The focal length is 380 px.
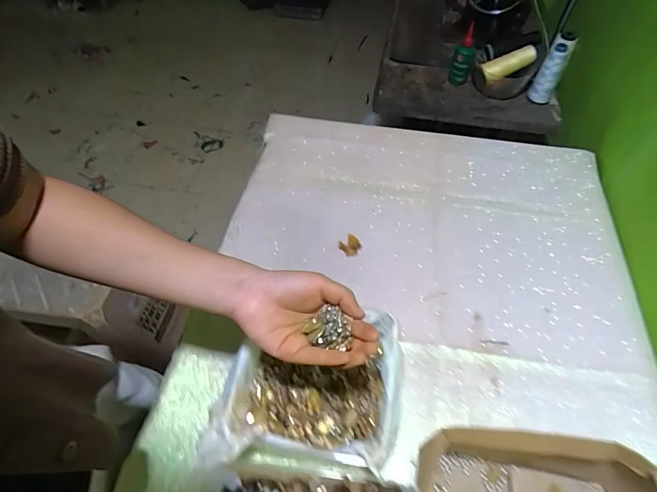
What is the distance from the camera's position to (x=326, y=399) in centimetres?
41.7

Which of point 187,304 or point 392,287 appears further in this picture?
point 392,287

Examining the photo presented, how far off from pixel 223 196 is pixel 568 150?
4.220 feet

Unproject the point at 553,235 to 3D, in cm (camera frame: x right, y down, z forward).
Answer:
(35.1, -1.6, 58.0)

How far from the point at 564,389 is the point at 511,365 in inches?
2.50

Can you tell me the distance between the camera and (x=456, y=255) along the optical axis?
566mm

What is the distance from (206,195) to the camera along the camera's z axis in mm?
1630

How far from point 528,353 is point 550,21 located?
108.0 cm

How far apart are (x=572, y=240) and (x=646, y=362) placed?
0.631 ft

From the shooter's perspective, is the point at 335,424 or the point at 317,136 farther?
the point at 317,136

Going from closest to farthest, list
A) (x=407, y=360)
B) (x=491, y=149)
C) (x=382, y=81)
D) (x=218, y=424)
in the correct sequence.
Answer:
(x=218, y=424)
(x=407, y=360)
(x=491, y=149)
(x=382, y=81)

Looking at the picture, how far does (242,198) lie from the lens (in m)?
0.65

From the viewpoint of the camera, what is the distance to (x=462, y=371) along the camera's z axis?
1.542 feet

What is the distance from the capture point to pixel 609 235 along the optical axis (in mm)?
582

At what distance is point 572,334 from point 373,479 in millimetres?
328

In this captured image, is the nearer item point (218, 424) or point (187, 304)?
point (187, 304)

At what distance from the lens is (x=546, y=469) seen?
0.39 metres

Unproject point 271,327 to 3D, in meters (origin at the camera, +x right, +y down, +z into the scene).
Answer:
(-0.049, 0.071, 0.337)

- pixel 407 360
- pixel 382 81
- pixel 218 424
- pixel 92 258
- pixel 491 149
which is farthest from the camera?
pixel 382 81

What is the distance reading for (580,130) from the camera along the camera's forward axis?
0.70 meters

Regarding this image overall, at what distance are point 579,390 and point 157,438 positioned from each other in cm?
49.8

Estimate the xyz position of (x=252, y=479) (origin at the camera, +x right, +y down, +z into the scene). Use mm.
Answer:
(-73, 229, 383)

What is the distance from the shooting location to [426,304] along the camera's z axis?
524mm
